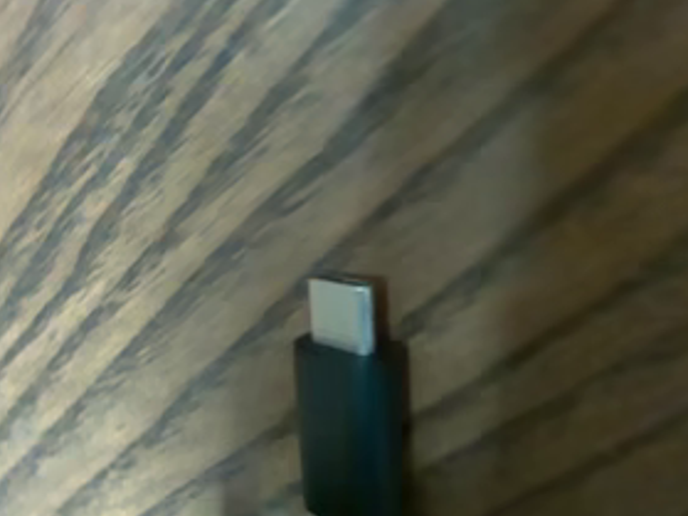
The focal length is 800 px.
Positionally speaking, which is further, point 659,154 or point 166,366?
point 166,366

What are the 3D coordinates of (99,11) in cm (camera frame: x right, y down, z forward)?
(-2.7, -2.7, 8.9)

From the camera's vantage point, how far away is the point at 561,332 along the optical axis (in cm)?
8.0

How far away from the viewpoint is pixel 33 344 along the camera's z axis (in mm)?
109

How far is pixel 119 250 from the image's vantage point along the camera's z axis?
9.8 centimetres

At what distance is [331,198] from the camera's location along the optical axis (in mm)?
85

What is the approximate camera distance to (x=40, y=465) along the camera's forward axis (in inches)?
4.59

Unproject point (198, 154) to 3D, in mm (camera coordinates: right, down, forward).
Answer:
(-16, -12, 90)

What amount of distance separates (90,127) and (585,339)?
0.198 ft

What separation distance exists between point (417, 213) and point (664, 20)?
28 millimetres

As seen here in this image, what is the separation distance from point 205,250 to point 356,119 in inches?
0.98

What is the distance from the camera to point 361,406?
0.283ft

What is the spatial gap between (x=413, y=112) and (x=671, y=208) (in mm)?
25

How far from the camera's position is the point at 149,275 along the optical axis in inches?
3.84

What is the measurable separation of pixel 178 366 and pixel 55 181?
2.8 centimetres

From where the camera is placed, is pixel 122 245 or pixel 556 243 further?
pixel 122 245

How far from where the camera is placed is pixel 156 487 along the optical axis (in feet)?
0.36

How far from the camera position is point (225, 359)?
0.318 feet

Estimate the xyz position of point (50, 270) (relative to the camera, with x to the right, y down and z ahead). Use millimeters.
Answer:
(-38, 2, 103)

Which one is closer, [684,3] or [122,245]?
[684,3]

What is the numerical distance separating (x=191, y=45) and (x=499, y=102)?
1.32 inches
